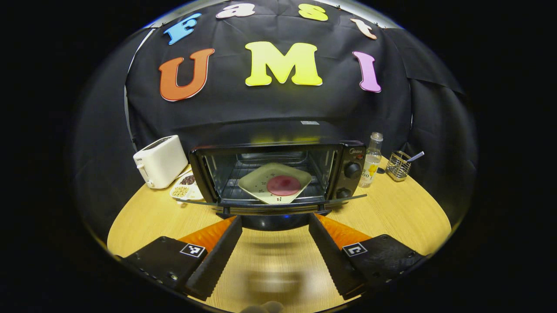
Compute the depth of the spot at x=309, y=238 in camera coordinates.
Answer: 231 mm.
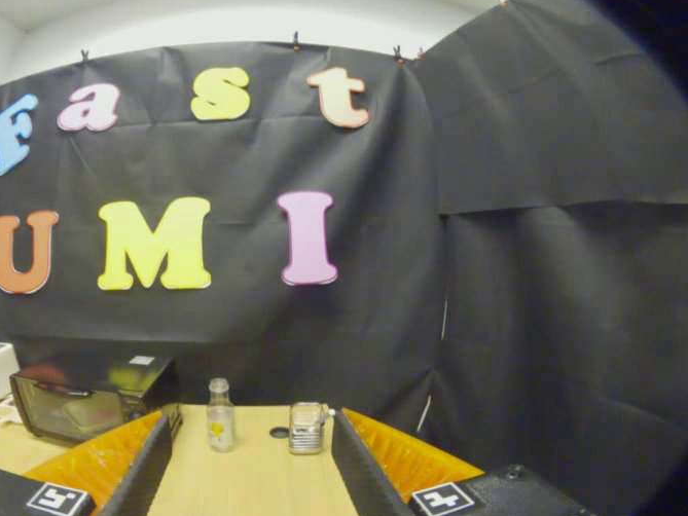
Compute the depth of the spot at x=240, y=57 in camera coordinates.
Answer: 934 mm.
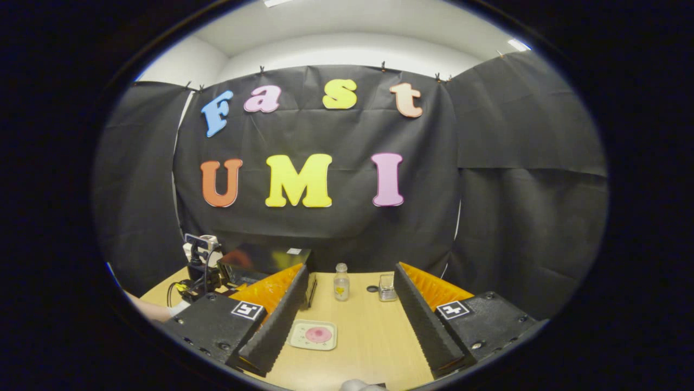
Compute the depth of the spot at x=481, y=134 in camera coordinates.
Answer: 608 mm.
